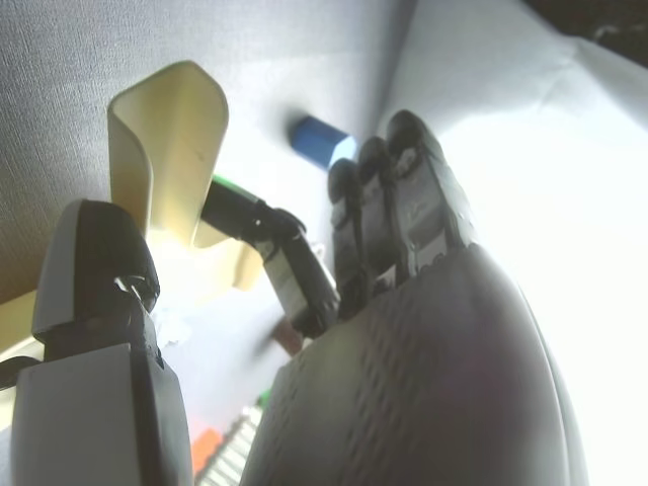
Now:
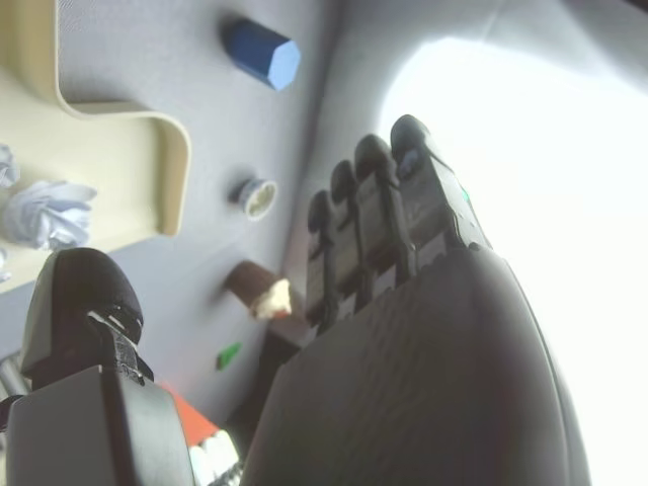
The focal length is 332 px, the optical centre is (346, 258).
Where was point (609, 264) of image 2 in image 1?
out of view
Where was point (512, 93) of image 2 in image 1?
[556, 169]
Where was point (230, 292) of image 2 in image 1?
[274, 341]
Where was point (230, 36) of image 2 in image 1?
[295, 135]
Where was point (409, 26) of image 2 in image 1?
[453, 107]
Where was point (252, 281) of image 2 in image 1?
[296, 332]
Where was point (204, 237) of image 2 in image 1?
[257, 296]
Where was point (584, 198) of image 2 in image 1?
[631, 267]
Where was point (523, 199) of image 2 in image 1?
[568, 264]
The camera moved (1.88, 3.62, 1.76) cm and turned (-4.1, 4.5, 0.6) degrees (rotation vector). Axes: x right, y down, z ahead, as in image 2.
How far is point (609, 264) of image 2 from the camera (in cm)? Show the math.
Same point in image 1: out of view, so can't triangulate
Depth by eye ≈ 31.1 cm
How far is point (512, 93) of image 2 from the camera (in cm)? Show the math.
Same point in image 1: (556, 169)
Lens distortion: small
Corrected for the turn = (556, 169) rotated by (4.1, -4.5, -0.6) degrees = (524, 146)
Parallax in y = 146 - 93 = 53 px
Pixels from centre = 146 - 258 = -112 px
Depth = (focal length · move down - pixels from centre · move ahead) / parallax = (332 · 3.62 - (-112) · 1.76) / 53 = (1201.84 - (-197.12)) / 53 = 1398.96 / 53 = 26.4 cm
